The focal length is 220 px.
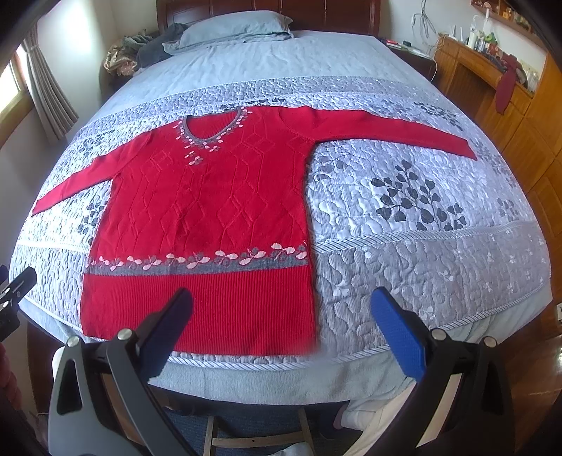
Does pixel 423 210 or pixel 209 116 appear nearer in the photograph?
pixel 423 210

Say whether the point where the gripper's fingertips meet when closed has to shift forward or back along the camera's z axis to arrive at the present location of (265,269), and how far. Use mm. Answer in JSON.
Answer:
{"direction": "forward", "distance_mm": 154}

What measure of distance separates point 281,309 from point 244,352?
0.239 ft

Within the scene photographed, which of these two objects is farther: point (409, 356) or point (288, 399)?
point (288, 399)

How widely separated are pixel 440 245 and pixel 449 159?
0.815 ft

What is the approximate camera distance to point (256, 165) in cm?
38.7

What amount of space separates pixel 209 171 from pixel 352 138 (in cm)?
30.1

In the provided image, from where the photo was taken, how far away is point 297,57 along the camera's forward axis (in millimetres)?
734

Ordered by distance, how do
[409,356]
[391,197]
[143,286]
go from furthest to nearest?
1. [391,197]
2. [143,286]
3. [409,356]

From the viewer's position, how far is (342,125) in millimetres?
437

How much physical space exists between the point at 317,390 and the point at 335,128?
487 millimetres

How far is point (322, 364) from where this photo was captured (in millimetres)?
226

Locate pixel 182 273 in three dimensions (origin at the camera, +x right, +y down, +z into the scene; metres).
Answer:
(-0.142, 0.061, 0.283)

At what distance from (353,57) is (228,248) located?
41.07 inches

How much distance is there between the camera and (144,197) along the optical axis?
360mm

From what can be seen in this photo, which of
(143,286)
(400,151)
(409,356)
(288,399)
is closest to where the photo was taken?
(409,356)

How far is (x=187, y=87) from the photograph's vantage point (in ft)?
2.151

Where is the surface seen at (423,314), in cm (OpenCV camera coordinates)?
(19.8, 11.9, 23.8)

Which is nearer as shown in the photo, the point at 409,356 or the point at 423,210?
the point at 409,356

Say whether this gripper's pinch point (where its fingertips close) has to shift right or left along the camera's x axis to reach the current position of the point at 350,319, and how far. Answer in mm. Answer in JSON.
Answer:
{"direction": "right", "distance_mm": 86}

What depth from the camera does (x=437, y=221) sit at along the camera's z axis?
0.999 feet

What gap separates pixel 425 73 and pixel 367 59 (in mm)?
1069

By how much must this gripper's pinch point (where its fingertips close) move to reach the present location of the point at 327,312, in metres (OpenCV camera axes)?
(0.056, 0.067, 0.125)

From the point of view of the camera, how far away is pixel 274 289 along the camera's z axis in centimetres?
27.1

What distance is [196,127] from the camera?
49.0cm

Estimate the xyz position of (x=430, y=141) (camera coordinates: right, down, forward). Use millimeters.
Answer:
(361, -216, 400)

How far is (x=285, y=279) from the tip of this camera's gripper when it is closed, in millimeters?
150
